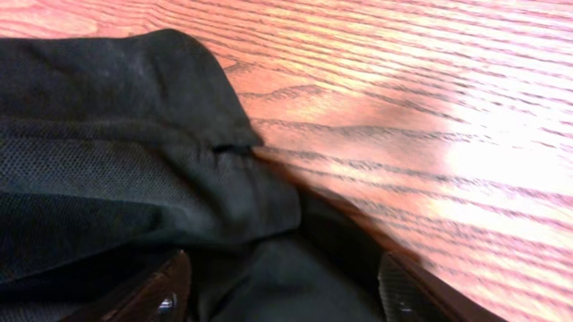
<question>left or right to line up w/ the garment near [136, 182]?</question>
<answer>left</answer>
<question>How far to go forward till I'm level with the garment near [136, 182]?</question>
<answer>roughly 5.7 centimetres</answer>
